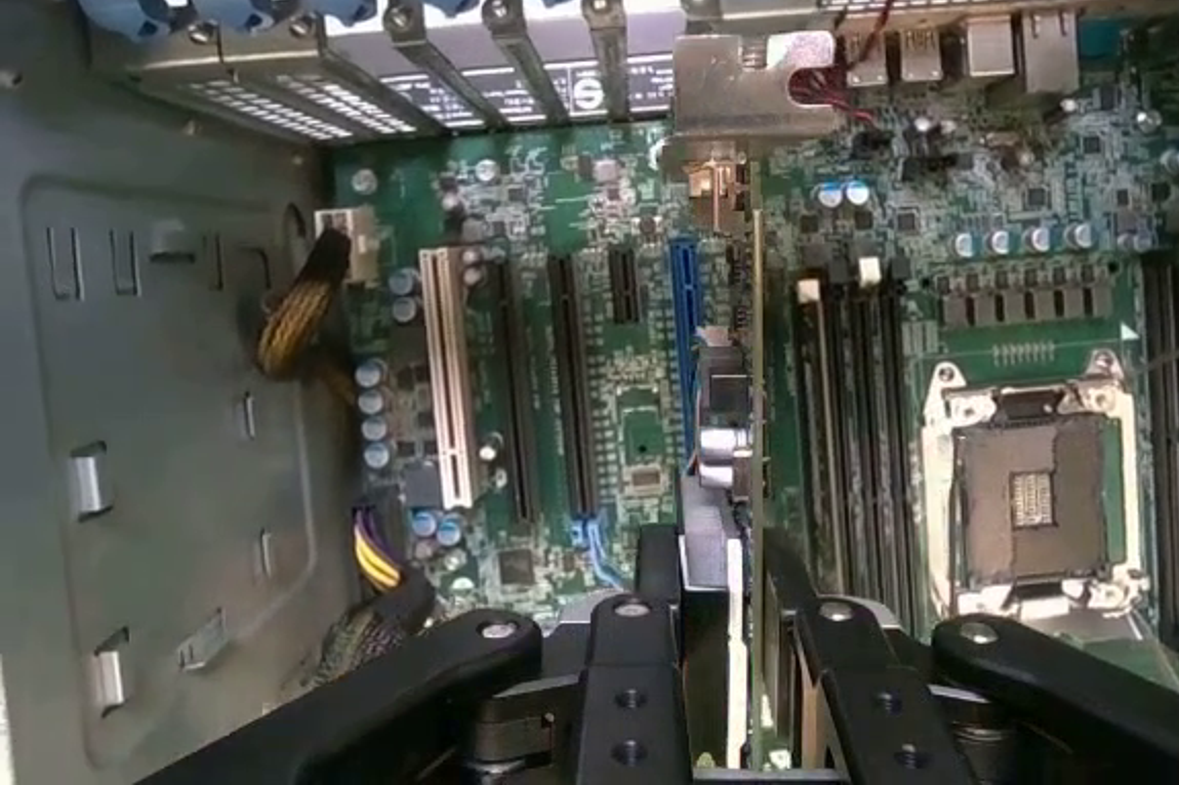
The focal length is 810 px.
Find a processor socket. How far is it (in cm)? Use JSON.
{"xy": [1026, 499], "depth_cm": 28.1}
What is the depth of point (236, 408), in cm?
21.3
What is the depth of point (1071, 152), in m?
0.277
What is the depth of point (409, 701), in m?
0.086
